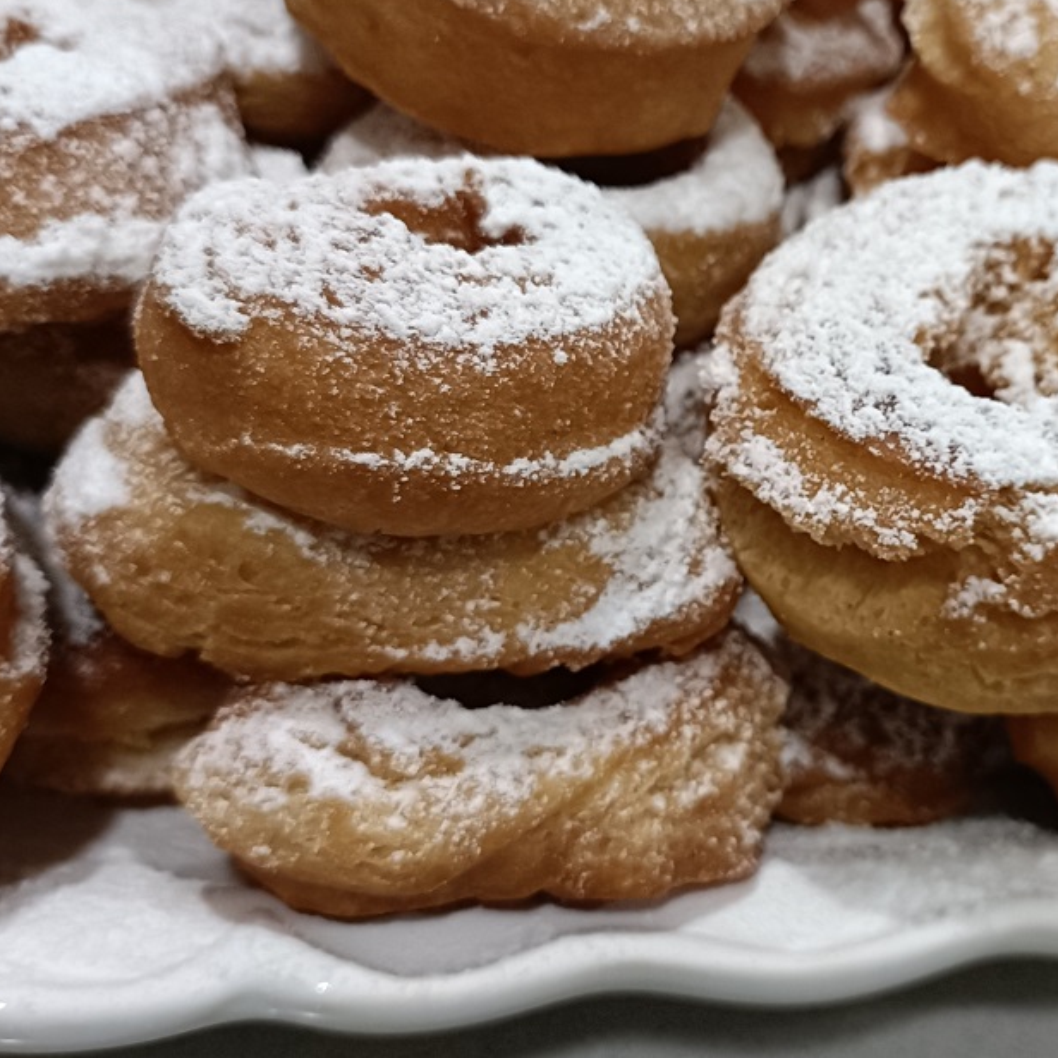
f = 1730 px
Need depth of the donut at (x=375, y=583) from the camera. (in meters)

0.187 m

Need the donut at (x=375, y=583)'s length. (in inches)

3.0 in

